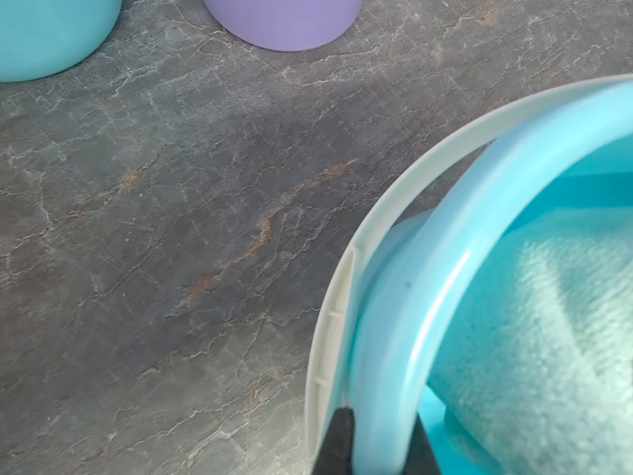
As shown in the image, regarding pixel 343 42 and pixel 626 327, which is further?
pixel 343 42

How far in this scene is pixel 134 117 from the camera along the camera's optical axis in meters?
0.31

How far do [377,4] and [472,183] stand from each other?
1.140 feet

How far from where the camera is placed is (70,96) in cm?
31.1

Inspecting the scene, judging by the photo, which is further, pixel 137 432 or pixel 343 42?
pixel 343 42

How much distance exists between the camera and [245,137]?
0.31 metres

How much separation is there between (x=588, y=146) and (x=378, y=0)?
35.0cm

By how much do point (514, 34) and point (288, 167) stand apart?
28.4 centimetres

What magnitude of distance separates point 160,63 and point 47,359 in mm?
235

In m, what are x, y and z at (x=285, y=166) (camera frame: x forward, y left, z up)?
(0.303, 0.025, 0.058)

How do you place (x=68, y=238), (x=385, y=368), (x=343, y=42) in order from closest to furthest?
1. (x=385, y=368)
2. (x=68, y=238)
3. (x=343, y=42)

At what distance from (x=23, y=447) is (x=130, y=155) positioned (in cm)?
20.3

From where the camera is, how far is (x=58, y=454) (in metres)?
0.26

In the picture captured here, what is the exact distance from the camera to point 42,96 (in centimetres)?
31.0

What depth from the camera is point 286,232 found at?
0.953ft

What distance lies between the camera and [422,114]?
0.32 meters

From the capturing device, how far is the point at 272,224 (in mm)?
292

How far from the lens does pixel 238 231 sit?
0.951 feet

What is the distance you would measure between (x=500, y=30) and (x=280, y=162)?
0.28m

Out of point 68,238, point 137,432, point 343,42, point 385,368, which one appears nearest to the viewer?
point 385,368

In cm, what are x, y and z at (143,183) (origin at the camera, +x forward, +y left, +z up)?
(29.7, 13.6, 4.1)

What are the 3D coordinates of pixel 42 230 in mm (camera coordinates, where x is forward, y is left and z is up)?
(288, 203, 5)

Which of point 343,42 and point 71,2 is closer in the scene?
point 71,2
